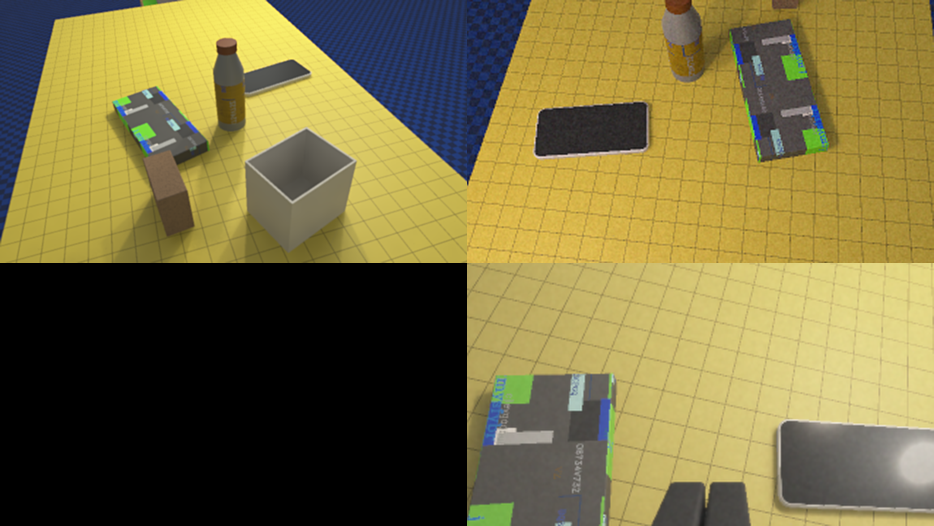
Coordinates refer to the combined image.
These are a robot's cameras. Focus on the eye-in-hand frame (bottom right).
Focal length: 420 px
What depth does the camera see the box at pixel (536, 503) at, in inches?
About 12.1 in from the camera.
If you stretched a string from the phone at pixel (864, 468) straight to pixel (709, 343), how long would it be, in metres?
0.173 m or so.
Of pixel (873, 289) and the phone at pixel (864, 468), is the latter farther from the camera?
No
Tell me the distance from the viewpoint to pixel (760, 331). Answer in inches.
Its depth is about 15.5 in.
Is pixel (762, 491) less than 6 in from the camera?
No
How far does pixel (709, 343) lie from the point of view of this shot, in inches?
Its depth is about 15.3 in.
